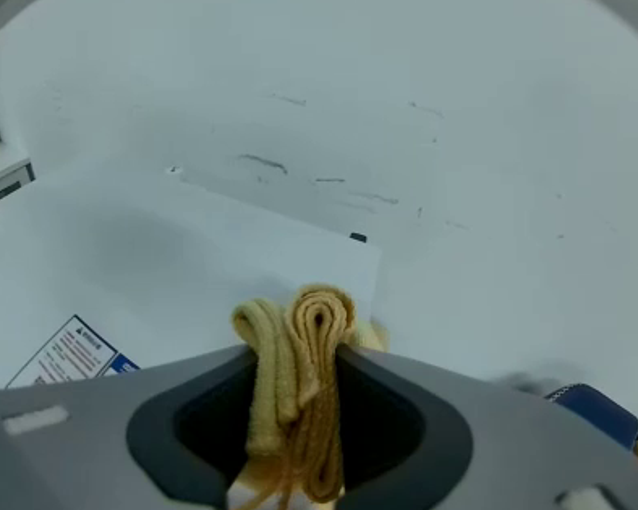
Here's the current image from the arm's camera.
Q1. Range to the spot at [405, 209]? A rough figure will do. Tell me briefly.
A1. 32 cm, roughly.

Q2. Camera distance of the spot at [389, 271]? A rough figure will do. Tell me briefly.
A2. Somewhere near 39 cm.

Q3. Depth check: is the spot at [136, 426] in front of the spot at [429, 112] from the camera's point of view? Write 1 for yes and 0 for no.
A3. 1

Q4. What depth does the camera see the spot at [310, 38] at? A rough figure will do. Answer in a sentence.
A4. I'd estimate 22 cm.

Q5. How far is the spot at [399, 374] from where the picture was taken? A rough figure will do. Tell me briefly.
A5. 8 cm from the camera.

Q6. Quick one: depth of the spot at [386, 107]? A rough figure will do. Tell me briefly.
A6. Depth: 25 cm.

